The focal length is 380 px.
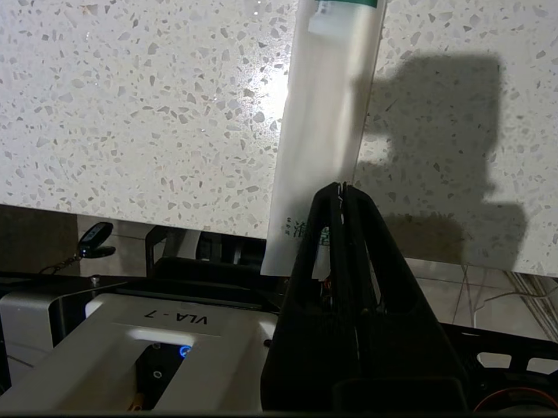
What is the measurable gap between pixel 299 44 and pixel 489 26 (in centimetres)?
8.6

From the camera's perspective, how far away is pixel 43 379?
289 mm

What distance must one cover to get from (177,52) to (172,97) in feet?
0.070

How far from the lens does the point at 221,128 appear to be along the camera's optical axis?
191mm

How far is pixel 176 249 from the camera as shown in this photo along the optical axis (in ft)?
3.005

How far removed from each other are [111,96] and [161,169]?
4.3cm

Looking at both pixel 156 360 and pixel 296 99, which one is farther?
pixel 156 360

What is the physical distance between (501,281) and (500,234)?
1.032m

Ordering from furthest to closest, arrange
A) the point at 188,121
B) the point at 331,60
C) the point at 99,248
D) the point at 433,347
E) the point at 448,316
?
1. the point at 448,316
2. the point at 99,248
3. the point at 188,121
4. the point at 331,60
5. the point at 433,347

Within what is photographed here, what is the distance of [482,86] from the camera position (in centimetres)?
16.6

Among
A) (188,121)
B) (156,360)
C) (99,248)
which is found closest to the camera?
(188,121)

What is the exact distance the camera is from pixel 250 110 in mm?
187

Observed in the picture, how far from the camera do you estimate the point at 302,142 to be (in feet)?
0.604

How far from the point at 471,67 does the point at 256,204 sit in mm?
123

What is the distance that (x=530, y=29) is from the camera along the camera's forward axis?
6.18 inches

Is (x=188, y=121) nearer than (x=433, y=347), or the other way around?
(x=433, y=347)

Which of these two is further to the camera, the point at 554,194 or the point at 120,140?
the point at 120,140

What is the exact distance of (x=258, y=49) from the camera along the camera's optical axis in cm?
17.9

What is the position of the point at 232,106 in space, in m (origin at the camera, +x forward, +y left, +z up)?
(0.188, 0.023, 0.051)

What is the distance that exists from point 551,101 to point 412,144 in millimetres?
66

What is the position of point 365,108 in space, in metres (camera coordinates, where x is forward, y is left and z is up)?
(0.171, -0.040, 0.047)

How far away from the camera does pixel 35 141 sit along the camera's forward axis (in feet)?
0.688

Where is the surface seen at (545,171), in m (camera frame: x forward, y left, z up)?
(0.171, -0.130, 0.018)
